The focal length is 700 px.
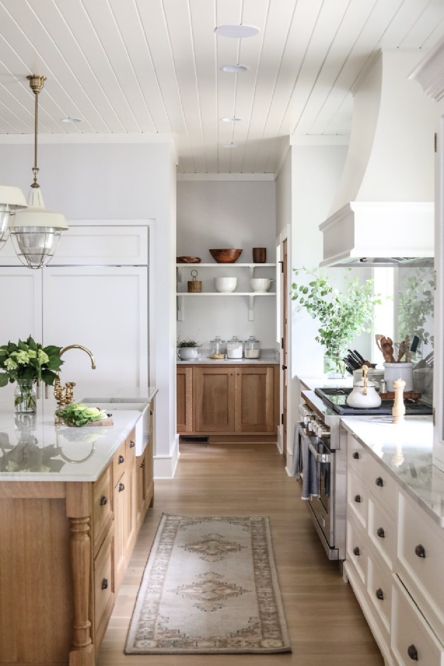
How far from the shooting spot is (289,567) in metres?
3.88

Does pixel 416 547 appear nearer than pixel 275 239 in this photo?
Yes

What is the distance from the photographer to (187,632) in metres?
3.11

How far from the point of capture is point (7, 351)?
3.65m

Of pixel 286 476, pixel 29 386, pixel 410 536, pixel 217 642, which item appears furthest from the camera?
pixel 286 476

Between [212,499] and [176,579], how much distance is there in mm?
1494

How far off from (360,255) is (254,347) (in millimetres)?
3853

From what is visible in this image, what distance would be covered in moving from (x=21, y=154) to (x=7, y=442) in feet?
10.9

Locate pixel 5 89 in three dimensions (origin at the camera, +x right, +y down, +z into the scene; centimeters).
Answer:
(-135, -152, 439)

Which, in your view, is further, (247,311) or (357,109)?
(247,311)

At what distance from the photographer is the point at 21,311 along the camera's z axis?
577 centimetres

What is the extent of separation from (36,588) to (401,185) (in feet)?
8.57

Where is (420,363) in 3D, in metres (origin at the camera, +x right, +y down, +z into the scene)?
(1.17, 0.18, 4.17)

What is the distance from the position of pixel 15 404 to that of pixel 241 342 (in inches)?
158

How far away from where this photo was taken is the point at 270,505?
503 cm

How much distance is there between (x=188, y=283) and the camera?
7.50 m

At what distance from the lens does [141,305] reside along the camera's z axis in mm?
5750

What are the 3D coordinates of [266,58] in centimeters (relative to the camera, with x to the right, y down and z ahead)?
(24, -150, 385)

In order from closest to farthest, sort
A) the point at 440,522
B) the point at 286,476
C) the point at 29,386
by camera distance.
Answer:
the point at 440,522 → the point at 29,386 → the point at 286,476

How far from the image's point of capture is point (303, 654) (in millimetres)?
2922

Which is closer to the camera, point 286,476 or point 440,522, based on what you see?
point 440,522

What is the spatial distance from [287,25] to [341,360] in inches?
110

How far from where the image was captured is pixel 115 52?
376 centimetres
